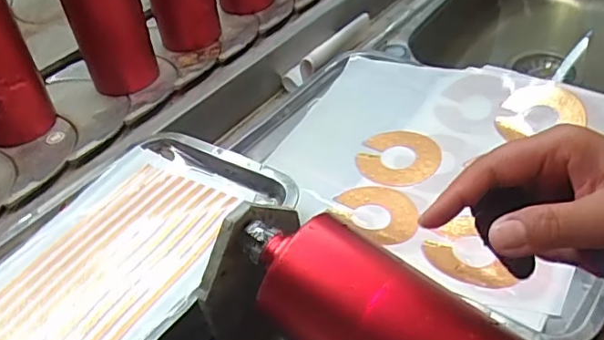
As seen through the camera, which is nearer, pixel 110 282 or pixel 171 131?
pixel 110 282

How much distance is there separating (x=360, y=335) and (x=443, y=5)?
25.46 inches

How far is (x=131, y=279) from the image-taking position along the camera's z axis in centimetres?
44.6

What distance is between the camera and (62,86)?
717 mm

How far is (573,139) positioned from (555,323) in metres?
0.196

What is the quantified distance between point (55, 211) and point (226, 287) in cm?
21.8

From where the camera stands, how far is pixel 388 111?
0.665 m

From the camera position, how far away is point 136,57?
0.692 meters

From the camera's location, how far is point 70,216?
19.75 inches

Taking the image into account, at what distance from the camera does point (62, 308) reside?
42.9 cm

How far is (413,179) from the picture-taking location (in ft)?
1.842

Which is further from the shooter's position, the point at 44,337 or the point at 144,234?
the point at 144,234

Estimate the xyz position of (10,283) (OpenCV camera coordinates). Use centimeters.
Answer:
(-23.6, 9.2, 44.8)

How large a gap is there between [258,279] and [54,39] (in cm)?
58.3

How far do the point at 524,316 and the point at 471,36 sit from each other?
532mm

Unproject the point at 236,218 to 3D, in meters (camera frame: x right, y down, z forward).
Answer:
(-0.044, 0.032, 0.371)

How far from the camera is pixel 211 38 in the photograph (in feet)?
2.567

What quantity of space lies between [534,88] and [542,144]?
12.92 inches

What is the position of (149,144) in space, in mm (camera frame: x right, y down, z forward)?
(-155, -26, 572)

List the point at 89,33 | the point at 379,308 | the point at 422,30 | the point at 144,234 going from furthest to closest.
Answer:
1. the point at 422,30
2. the point at 89,33
3. the point at 144,234
4. the point at 379,308

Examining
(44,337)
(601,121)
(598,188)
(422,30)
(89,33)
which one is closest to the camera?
(598,188)

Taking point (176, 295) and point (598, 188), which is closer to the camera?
point (598, 188)

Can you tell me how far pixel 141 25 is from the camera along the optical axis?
2.250 ft
